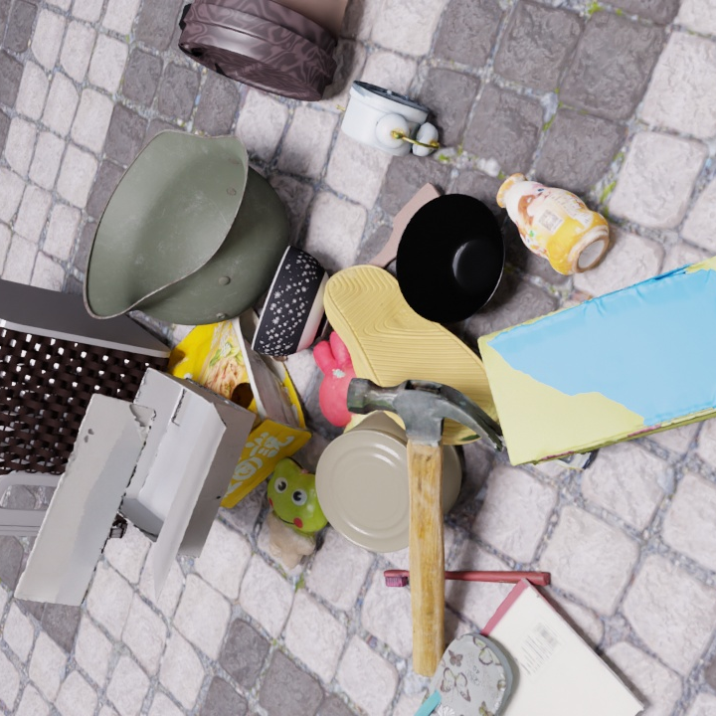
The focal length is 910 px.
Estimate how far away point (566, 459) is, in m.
0.83
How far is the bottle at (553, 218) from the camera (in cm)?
82.6
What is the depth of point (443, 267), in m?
0.86
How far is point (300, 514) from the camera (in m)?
0.99
